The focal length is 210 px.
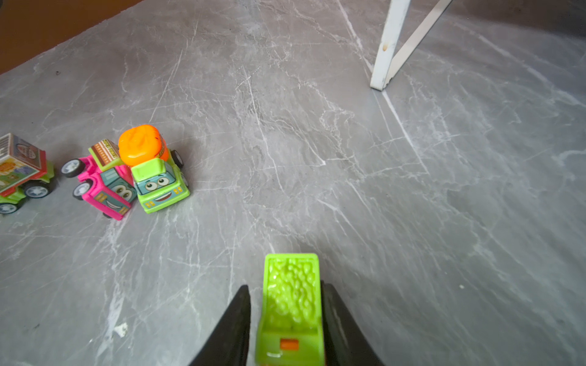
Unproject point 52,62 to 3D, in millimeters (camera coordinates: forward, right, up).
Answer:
(281, -319, 147)

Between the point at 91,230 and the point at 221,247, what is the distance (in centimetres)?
9.9

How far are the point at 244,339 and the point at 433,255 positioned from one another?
0.106 metres

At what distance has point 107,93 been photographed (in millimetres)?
230

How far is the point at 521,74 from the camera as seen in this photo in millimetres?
177

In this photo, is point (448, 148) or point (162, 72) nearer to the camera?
point (448, 148)

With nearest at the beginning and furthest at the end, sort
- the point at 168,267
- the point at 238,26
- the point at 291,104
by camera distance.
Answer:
the point at 168,267 → the point at 291,104 → the point at 238,26

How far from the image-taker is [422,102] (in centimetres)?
17.2

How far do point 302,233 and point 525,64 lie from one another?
24.5 centimetres

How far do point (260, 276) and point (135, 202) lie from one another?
10.8 cm

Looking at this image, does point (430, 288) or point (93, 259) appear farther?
point (93, 259)

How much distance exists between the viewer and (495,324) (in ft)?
0.321

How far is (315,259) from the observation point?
93 millimetres

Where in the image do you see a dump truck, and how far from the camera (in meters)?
[291, 304], 0.085 meters

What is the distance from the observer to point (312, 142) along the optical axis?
0.164 meters

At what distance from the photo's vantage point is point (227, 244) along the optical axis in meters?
0.130

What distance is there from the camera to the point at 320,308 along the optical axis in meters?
0.083

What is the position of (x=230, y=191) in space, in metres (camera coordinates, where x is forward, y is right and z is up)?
(0.150, -0.040, -0.010)
